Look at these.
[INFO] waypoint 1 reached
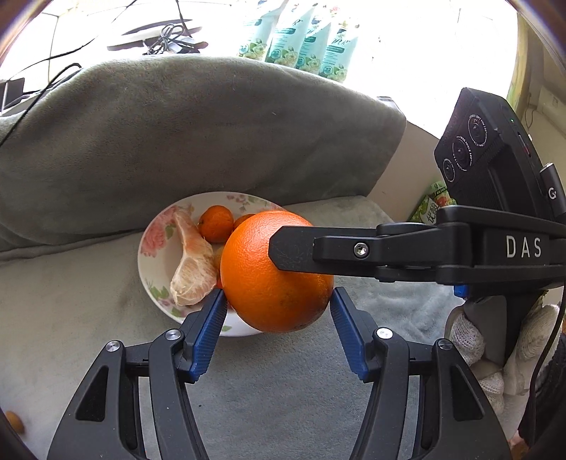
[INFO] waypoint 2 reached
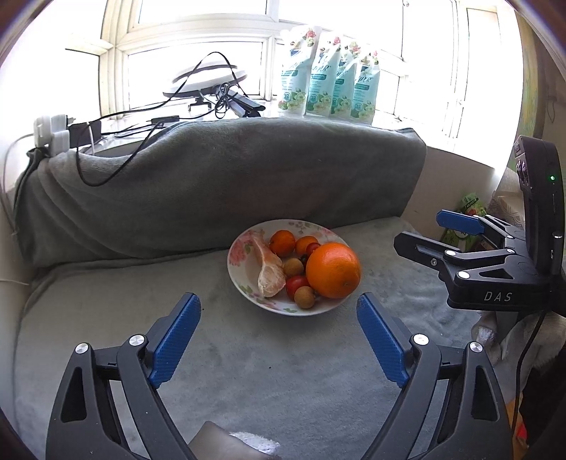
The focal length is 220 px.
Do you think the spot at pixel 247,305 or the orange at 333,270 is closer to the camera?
The orange at 333,270 is closest.
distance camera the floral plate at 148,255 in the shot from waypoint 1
Approximately 17.6 centimeters.
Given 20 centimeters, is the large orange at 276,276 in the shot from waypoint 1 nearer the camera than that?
Yes
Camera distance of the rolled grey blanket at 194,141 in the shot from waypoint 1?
19.0 centimeters.
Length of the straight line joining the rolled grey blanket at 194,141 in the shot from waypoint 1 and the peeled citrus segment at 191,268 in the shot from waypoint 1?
roughly 12.4 centimeters
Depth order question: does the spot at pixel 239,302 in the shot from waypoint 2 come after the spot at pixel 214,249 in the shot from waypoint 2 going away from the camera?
No
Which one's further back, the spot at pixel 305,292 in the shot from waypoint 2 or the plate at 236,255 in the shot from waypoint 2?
The plate at 236,255 in the shot from waypoint 2 is more distant.
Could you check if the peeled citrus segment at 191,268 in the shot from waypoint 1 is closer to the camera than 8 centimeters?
No
